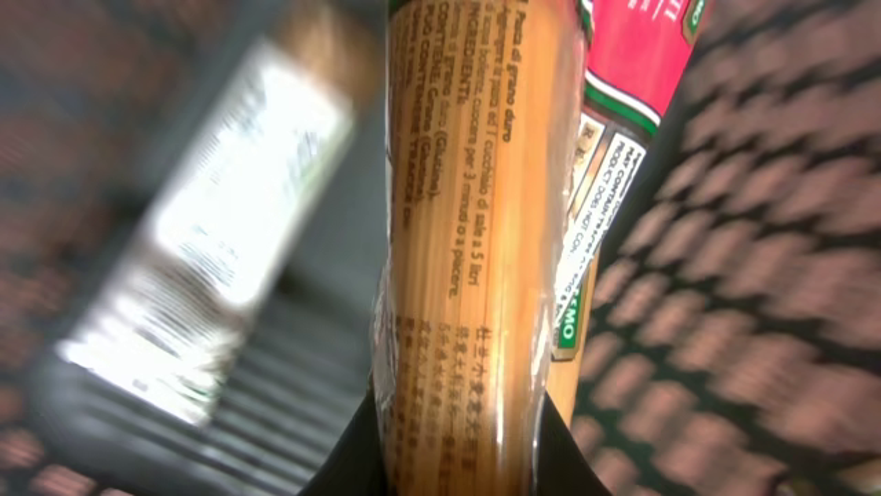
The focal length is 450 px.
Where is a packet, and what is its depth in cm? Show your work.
Position in the image: (157, 338)
Endpoints: (175, 170), (297, 235)
Size in the image = sqrt((297 - 175)^2 + (235 - 170)^2) = 138 px
Physical size ≈ 6.4 cm
Distance = focal length * physical size / size in the image = 450 * 6.4 / 138 = 20.9 cm
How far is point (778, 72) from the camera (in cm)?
19.0
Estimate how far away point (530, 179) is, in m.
0.057
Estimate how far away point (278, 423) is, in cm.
26.2
